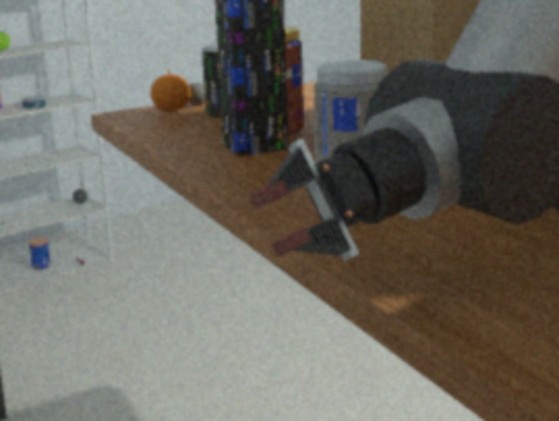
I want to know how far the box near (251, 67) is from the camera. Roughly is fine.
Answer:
3 feet
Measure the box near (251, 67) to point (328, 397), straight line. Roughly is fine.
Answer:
5 feet
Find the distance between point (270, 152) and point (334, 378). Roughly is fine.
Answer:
4 feet
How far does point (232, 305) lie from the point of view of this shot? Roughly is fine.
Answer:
9 feet
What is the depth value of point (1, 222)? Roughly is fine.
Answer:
9 feet
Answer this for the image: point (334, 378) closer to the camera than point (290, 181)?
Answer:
no
